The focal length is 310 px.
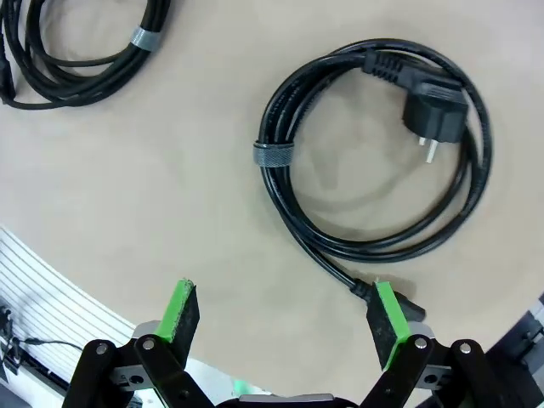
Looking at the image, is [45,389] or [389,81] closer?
[389,81]

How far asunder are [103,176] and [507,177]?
0.947ft

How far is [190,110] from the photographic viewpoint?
175 mm

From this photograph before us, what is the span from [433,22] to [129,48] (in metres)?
0.18

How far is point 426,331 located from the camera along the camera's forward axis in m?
0.10

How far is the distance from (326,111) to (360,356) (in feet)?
0.67

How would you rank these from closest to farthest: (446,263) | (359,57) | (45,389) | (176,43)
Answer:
1. (359,57)
2. (176,43)
3. (446,263)
4. (45,389)

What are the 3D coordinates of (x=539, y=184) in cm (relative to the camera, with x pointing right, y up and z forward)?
(20.6, 2.3, 17.6)

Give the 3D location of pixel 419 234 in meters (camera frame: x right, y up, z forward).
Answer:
(0.100, -0.014, 0.197)

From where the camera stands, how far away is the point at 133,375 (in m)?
0.09

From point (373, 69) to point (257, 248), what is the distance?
13.4 cm

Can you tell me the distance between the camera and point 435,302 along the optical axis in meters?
0.22

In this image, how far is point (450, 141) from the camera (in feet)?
0.47

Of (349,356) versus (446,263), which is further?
(349,356)

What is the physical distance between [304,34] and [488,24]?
0.12m

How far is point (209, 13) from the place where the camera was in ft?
0.50

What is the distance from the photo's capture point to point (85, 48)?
15.9 centimetres

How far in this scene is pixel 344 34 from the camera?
0.15m

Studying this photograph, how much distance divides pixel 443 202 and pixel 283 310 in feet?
0.46

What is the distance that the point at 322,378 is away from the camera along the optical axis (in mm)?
260

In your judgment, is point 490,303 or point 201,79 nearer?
point 201,79

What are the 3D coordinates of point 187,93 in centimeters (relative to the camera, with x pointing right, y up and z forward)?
(-5.2, 7.2, 17.1)

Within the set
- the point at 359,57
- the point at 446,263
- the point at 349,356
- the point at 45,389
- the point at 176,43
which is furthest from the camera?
the point at 45,389
